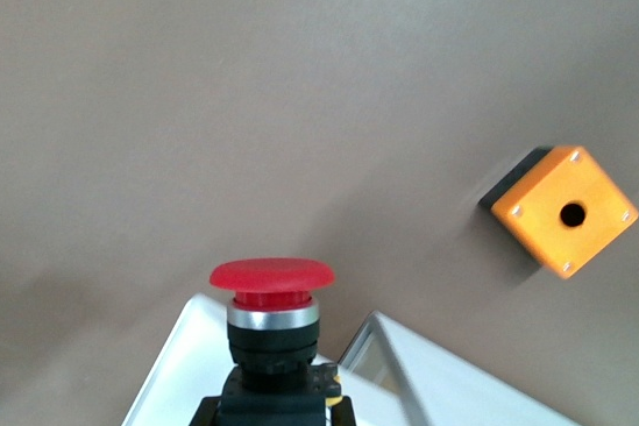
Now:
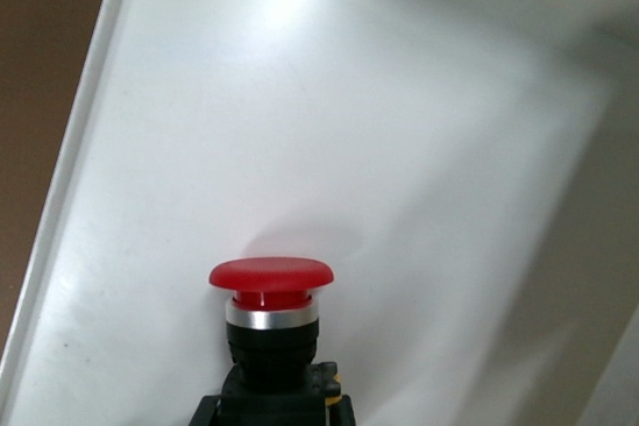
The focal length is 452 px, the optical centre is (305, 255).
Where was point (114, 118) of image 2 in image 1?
[146, 412]
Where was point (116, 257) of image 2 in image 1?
out of view
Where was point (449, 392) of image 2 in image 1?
out of view
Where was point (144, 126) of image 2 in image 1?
[161, 418]
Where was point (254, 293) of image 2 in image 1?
moved
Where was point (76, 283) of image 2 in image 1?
out of view
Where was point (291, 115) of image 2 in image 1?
hidden
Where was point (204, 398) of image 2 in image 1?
on the gripper
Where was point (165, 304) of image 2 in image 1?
out of view
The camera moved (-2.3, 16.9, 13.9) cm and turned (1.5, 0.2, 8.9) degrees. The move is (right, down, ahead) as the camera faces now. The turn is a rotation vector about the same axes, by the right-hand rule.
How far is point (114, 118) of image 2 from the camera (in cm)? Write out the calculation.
Match in image 1: (146, 412)
Lens distortion: small
Corrected for the turn = (146, 412) rotated by (-1.5, -0.2, -8.9) degrees = (170, 449)
Disparity in y = 449 - 118 = 331 px
Pixels from centre = 449 - 255 = 194 px
Depth = (focal length * move down - pixels from centre * move ahead) / disparity = (452 * 16.9 - 194 * 13.9) / 331 = (7638.8 - 2696.6) / 331 = 4942.2 / 331 = 14.9 cm
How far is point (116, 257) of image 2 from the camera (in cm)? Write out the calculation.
Match in image 1: out of view, so can't triangulate
Depth ≈ 15.7 cm
